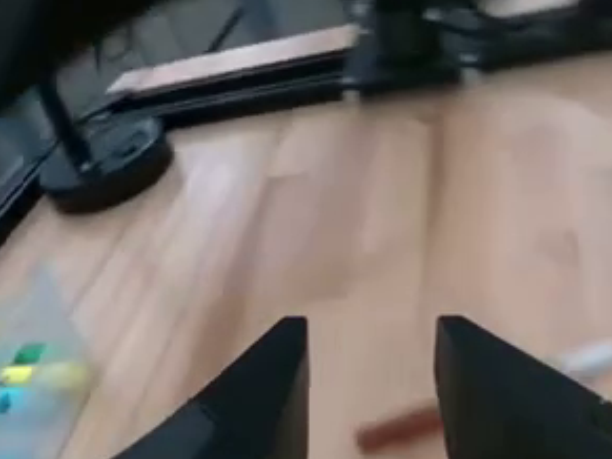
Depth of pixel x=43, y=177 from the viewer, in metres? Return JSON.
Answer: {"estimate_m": 0.642}
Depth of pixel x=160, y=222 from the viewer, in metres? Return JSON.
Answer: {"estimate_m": 0.569}
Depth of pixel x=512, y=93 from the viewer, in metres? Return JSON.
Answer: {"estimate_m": 0.568}
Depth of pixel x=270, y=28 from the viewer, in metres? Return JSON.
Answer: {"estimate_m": 2.405}
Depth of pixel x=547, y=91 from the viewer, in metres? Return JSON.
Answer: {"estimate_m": 0.553}
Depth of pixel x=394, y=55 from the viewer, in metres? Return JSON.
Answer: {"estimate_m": 0.613}
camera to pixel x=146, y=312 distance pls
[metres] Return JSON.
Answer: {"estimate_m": 0.475}
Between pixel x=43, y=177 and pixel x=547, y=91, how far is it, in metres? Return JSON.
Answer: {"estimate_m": 0.458}
